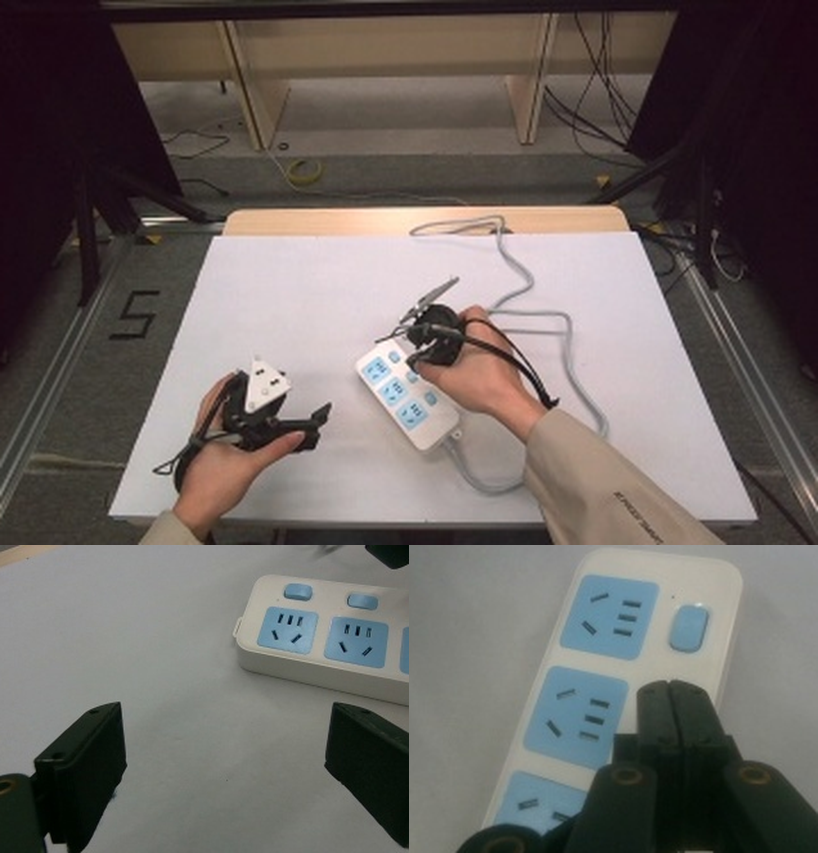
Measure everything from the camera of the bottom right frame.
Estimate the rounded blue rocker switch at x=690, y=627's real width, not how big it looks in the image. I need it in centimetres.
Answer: It measures about 1.2 cm.
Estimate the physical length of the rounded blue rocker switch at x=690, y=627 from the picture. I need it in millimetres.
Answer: around 18 mm
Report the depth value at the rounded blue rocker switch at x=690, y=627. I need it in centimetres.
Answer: That's 14.5 cm.
